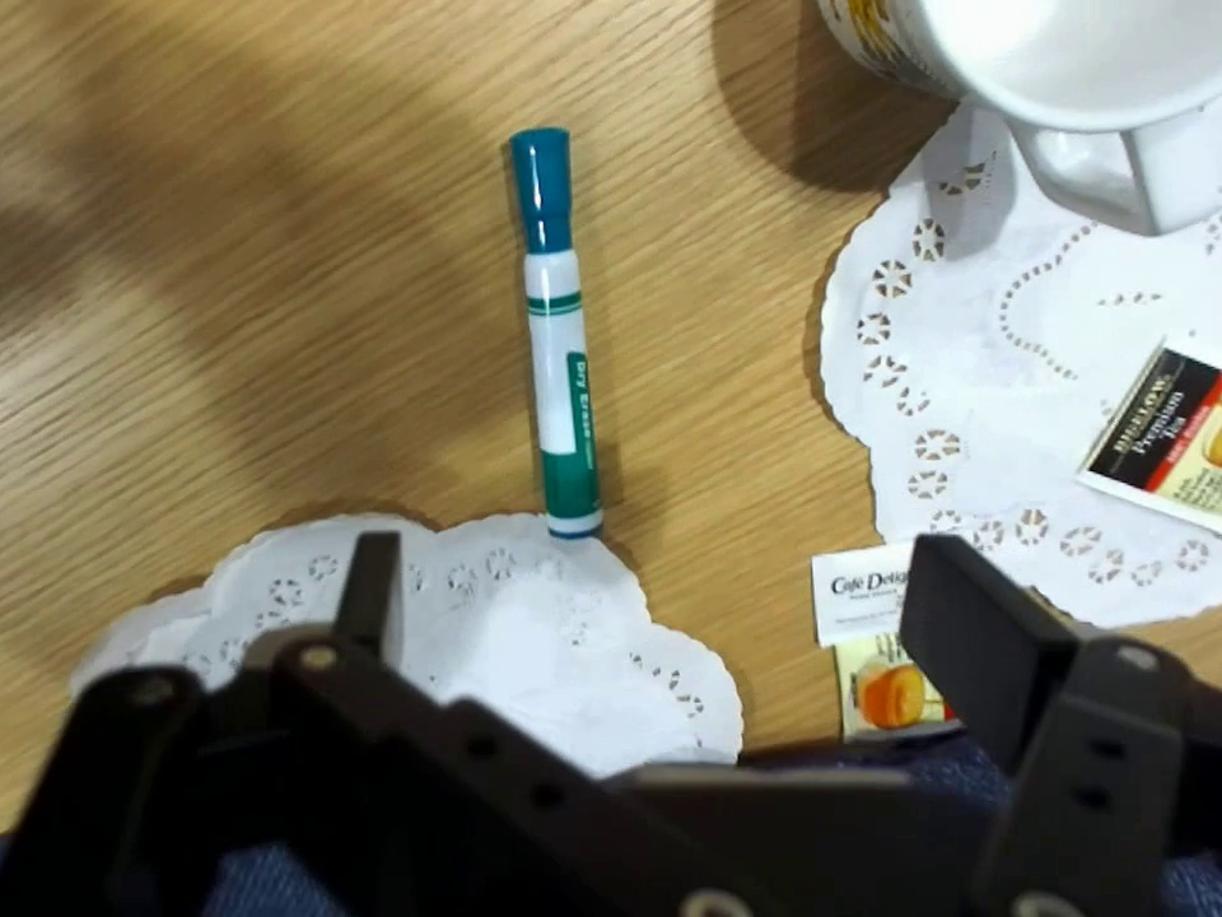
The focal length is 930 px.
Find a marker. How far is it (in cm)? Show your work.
Location: (558, 336)
Edges: (537, 129), (574, 537)
Apparent size = sqrt((574 - 537)^2 + (537 - 129)^2) = 410 px
Actual size: about 13.3 cm
Distance = focal length * actual size / apparent size = 930 * 13.3 / 410 = 30.2 cm
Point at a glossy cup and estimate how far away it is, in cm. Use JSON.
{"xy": [1086, 82], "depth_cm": 21.2}
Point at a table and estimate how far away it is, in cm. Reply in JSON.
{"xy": [723, 357], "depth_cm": 30.7}
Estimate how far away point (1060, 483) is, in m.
0.325
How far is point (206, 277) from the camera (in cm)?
29.6
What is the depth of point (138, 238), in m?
0.291
